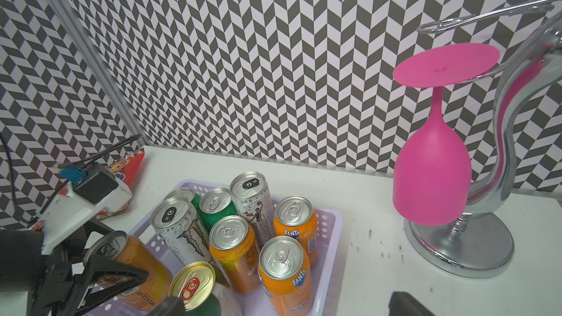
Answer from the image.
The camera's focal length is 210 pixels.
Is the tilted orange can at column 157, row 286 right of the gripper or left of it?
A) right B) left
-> B
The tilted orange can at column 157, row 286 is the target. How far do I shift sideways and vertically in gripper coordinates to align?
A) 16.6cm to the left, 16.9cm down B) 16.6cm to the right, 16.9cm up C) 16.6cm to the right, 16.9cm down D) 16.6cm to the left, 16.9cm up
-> A
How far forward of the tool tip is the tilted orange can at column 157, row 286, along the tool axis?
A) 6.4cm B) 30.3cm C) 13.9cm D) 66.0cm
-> C
